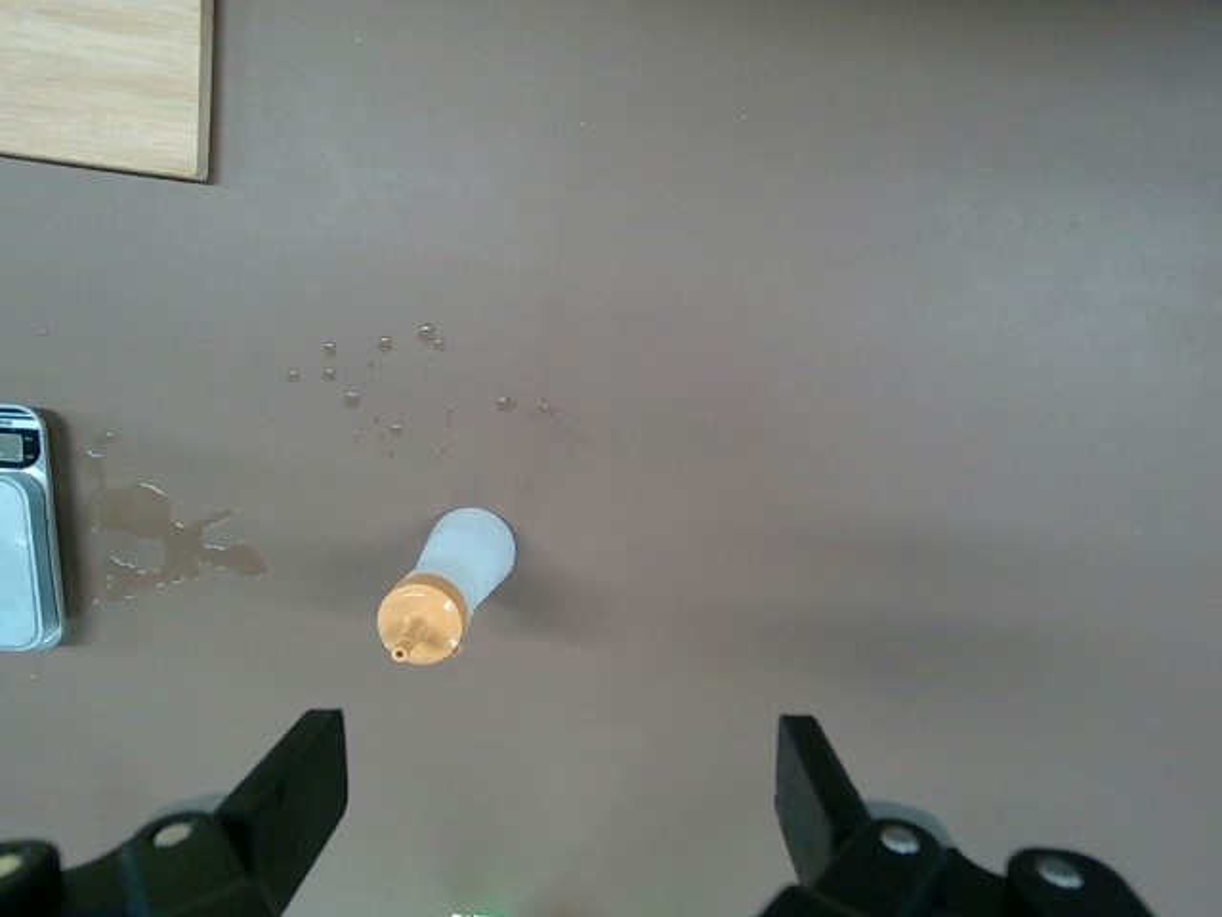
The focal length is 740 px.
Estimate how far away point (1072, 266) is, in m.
0.563
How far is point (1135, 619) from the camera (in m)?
0.613
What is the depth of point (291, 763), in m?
0.126
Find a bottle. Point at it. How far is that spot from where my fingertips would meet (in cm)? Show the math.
Where the fingertips would meet: at (566, 730), depth ≈ 16.4 cm
Bottle: at (468, 553), depth ≈ 52.1 cm
Ahead = object depth − fingertip depth = 52.1 − 16.4 = 35.7 cm
Right of the fingertips ≈ -9.3 cm
Down from the fingertips ≈ 0.5 cm
Straight-line distance = √(ahead² + right² + down²) = √(35.7² + (-9.3)² + 0.5²) = 36.9 cm
